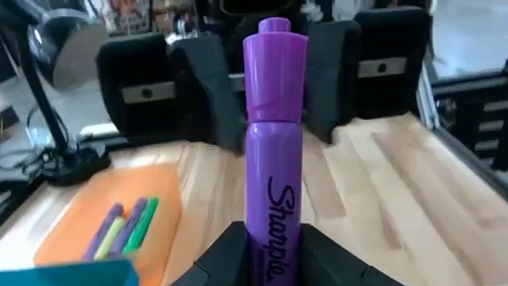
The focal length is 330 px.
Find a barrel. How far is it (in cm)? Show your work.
Location: (272, 264)
Opposite edges: (249, 242), (298, 242)
Span in pixels = 298 - 249 = 49 px
Physical span ≈ 1.3 cm
Depth = focal length · physical span / span in pixels = 330 · 1.3 / 49 = 8.8 cm
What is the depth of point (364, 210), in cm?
41.3
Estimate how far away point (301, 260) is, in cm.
9.1
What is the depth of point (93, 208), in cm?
45.3
